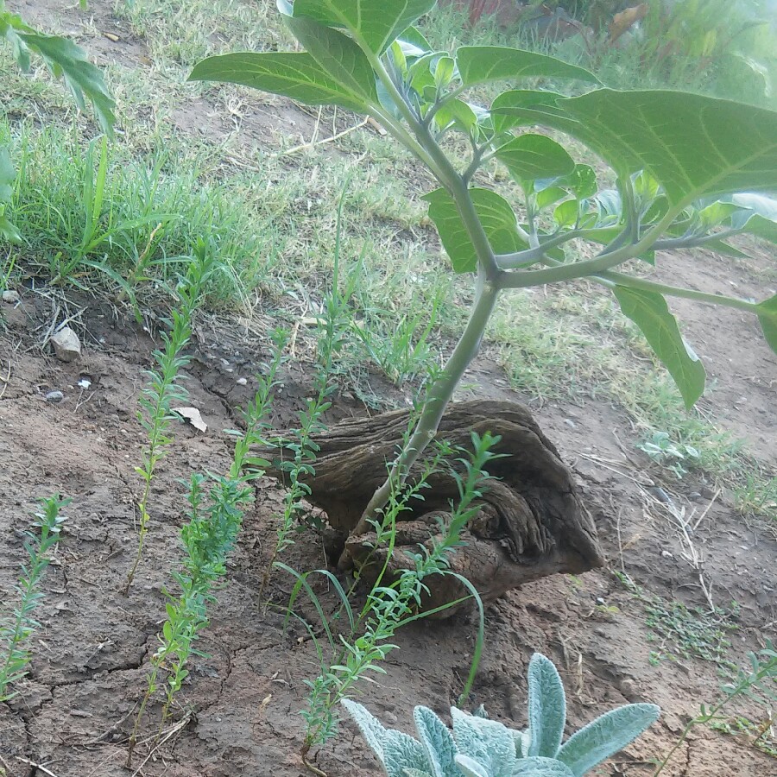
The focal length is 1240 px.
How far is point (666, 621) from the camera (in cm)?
125.2
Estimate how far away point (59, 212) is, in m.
1.363
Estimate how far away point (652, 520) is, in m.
1.416
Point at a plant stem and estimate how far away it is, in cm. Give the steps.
Position in the image: (433, 402)
Edge pixels: (345, 563), (495, 286)
Size in the image = √((495 − 345)² + (563 − 286)²) = 315 px
Actual size ≈ 26.2 cm
Distance from the camera = focal length × actual size ÷ size in the image = 1240 × 26.2 ÷ 315 = 103.1 cm
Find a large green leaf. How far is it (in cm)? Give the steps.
Position in the image: (279, 76)
Edge pixels: (198, 62), (363, 100)
Size in the image = √((363 − 198)² + (100 − 62)²) = 169 px
Actual size ≈ 13.2 cm
Distance from the camera = focal length × actual size ÷ size in the image = 1240 × 13.2 ÷ 169 = 96.9 cm
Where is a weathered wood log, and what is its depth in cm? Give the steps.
Position in the image: (505, 518)
Edge pixels: (264, 451), (596, 531)
Size in the image = √((596 − 264)² + (531 − 451)²) = 342 px
Actual size ≈ 30.8 cm
Distance from the camera = focal length × actual size ÷ size in the image = 1240 × 30.8 ÷ 342 = 111.7 cm
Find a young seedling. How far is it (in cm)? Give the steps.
Position in the image: (206, 551)
Edge pixels: (127, 765), (282, 333)
Size in the image = √((282 − 127)² + (765 − 333)²) = 459 px
Actual size ≈ 33.8 cm
Distance from the camera = focal length × actual size ÷ size in the image = 1240 × 33.8 ÷ 459 = 91.3 cm
